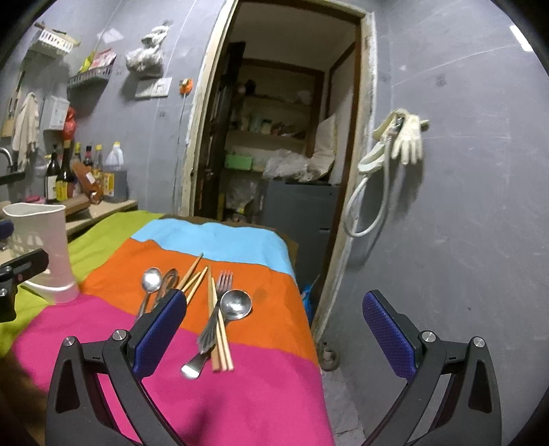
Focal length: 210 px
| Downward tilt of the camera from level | 16° |
